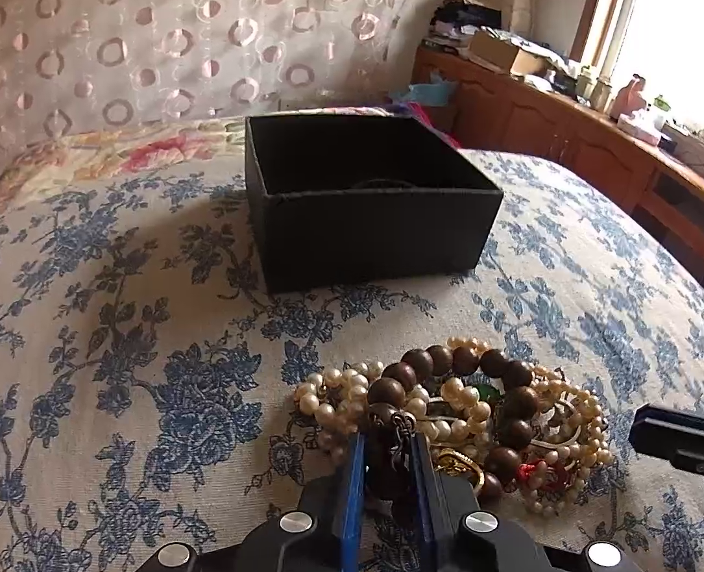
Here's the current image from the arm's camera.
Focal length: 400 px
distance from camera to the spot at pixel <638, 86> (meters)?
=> around 1.140 meters
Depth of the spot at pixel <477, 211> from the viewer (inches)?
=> around 8.2 inches
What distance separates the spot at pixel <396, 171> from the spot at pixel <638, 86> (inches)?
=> around 61.1 inches
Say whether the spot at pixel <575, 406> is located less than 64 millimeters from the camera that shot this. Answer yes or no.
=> no
